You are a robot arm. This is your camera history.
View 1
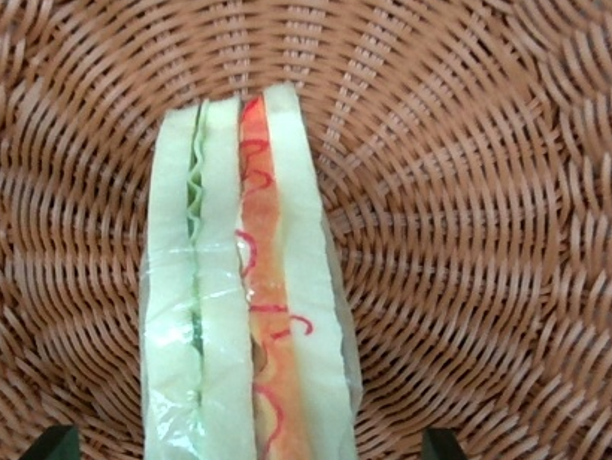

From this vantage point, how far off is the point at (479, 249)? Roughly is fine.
22 cm
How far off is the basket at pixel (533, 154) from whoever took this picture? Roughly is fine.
21 cm
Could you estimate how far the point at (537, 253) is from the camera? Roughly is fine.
22 cm
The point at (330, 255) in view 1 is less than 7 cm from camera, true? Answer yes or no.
No
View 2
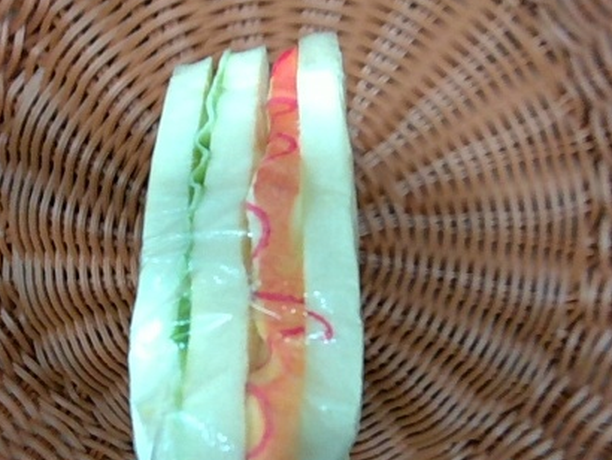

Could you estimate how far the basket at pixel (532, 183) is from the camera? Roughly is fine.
20 cm
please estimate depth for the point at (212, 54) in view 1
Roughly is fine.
21 cm
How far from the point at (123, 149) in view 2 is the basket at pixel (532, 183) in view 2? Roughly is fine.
14 cm
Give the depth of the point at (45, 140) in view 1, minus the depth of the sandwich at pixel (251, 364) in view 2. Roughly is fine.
10 cm
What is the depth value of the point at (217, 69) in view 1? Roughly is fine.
21 cm
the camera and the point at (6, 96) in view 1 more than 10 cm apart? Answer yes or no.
Yes
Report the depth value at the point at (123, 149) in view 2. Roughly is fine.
20 cm
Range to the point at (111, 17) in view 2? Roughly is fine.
19 cm
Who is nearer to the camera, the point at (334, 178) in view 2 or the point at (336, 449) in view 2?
The point at (336, 449) in view 2
